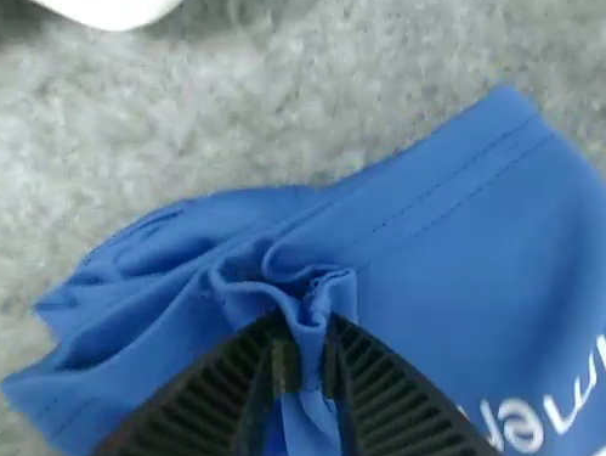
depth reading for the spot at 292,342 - 12.2 centimeters
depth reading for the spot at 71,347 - 14.3 centimeters
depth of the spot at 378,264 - 13.7 centimeters
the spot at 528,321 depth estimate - 13.8 centimeters
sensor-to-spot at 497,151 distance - 13.3 centimeters
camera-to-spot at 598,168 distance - 15.8 centimeters
